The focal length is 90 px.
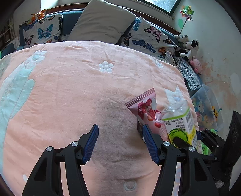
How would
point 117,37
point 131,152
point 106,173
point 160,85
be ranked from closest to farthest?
point 106,173 < point 131,152 < point 160,85 < point 117,37

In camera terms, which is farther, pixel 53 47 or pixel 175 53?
pixel 175 53

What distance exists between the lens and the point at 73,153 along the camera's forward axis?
5.6 cm

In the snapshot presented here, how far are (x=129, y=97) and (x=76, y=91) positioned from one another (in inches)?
4.65

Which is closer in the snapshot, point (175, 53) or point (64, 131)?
point (64, 131)

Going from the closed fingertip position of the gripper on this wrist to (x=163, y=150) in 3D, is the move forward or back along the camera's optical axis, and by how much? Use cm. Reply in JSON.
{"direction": "back", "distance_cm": 6.0}

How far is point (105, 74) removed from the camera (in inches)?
8.70

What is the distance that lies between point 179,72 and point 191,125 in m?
0.303

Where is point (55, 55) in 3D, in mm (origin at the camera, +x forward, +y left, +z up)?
(209, 198, 145)

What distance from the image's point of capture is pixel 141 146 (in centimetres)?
16.3

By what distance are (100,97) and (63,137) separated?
0.356 ft

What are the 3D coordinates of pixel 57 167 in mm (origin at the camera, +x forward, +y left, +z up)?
(46, 49, -51)

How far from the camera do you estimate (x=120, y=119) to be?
178 millimetres

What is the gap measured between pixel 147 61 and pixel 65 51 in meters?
0.284

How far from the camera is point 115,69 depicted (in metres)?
0.237

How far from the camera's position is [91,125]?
0.157 meters

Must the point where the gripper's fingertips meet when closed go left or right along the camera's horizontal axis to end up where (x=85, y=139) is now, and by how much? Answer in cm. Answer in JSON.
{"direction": "left", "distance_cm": 3.2}

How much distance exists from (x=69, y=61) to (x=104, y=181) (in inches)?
11.41

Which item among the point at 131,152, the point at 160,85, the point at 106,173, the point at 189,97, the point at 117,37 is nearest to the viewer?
the point at 106,173

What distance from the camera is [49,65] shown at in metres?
0.187

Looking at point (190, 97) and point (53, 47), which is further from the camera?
point (190, 97)

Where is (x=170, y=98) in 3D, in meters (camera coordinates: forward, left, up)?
(0.252, -0.152, 0.013)

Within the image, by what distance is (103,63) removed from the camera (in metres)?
0.237

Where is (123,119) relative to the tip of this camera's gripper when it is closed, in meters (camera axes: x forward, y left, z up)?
(0.049, -0.007, 0.002)

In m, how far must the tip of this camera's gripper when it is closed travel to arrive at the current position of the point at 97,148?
0.059

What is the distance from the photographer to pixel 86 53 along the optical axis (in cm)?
24.0

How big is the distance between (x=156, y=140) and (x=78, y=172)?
0.248ft
